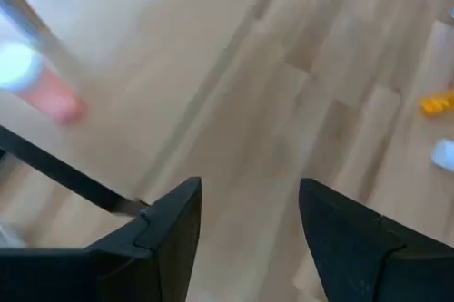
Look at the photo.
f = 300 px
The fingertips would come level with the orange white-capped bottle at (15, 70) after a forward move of 2 in.
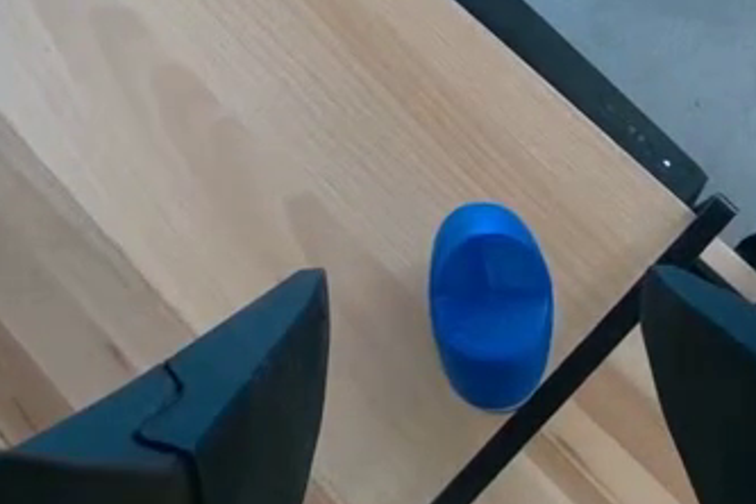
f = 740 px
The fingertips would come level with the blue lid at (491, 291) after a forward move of 4 in.
